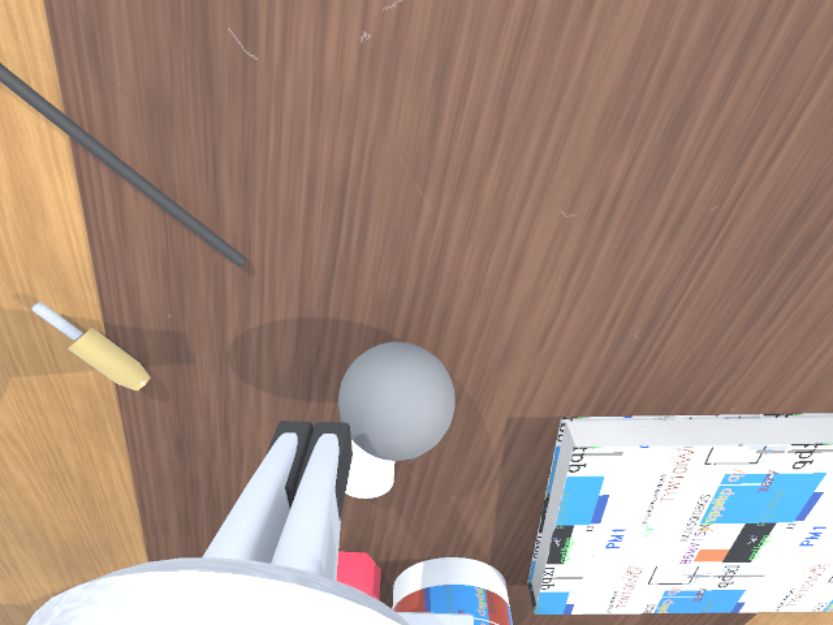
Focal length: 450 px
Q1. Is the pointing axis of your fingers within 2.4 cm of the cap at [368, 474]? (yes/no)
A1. No.

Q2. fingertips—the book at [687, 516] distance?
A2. 18.0 cm.

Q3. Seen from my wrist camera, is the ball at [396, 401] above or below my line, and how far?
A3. 0.8 cm up.

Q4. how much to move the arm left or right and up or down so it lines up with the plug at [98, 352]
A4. 9.0 cm left and 0.7 cm up.

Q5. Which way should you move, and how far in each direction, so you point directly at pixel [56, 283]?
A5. 10.3 cm left and 3.1 cm up.

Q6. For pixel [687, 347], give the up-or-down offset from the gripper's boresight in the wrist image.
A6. 0.2 cm up.

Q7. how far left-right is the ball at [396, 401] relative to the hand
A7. 2.5 cm right.

